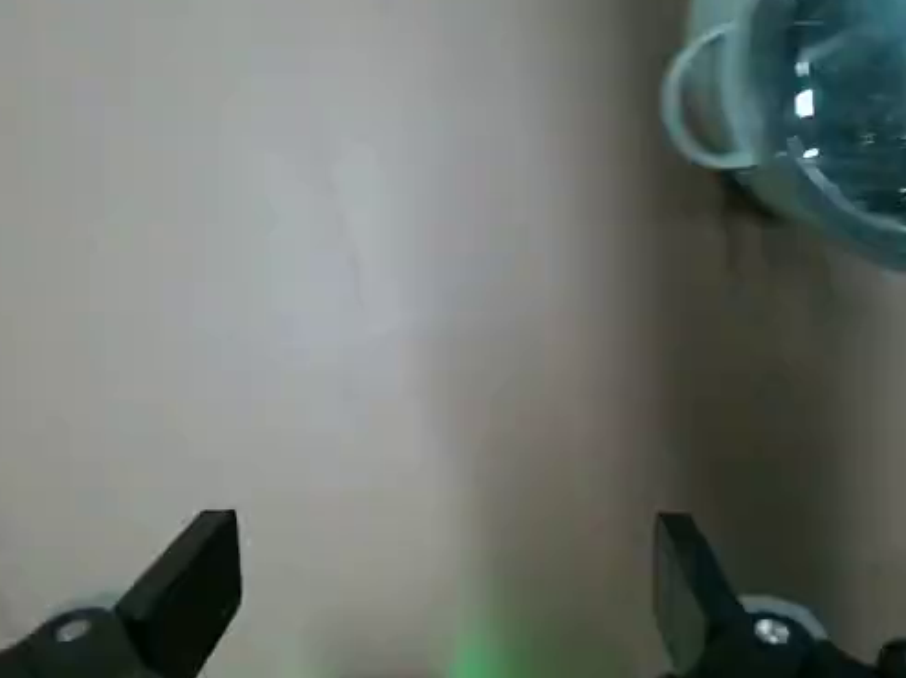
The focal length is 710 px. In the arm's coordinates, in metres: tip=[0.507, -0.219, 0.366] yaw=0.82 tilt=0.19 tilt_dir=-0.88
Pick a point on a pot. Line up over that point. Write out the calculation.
Pot: at (892, 63)
Going straight down, the gripper lands at: (498, 202)
Offset right in the picture: about 0.201 m
Offset up in the picture: about 0.094 m
Picture right, in the arm's axes = (cos(yaw), sin(yaw)) = (cos(0.82), sin(0.82)) = (0.682, 0.731)
Picture up, in the arm's axes = (-sin(yaw), cos(yaw)) = (-0.731, 0.682)
Move = offset right * picture right + offset up * picture up = 0.201 * (0.682, 0.731) + 0.094 * (-0.731, 0.682) = (0.068, 0.211) m
New position = tip + move = (0.507, -0.219) + (0.068, 0.211) = (0.575, -0.008) m
Length of the move = sqrt(0.068^2 + 0.211^2) = 0.222 m
Already lined up (within 0.02 m)? 0.222 >= 0.02, so no
